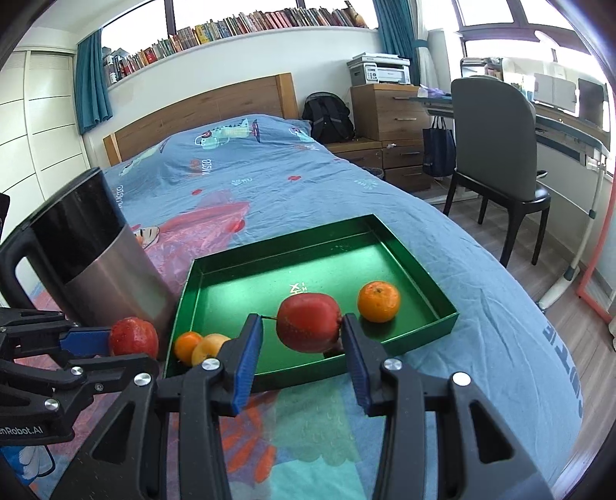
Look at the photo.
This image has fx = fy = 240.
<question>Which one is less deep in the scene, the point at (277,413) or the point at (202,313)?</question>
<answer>the point at (277,413)</answer>
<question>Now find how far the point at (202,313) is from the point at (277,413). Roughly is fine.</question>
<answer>18 cm</answer>
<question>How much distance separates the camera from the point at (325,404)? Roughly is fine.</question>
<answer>18 cm</answer>
